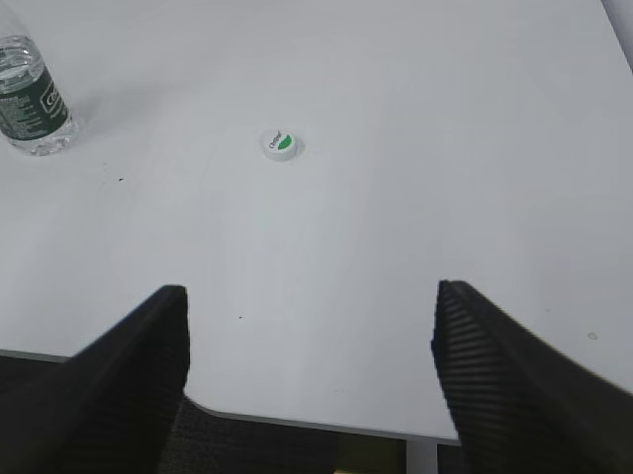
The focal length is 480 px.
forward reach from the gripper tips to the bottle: 31.6 cm.
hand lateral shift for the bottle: Left: 22.7 cm.
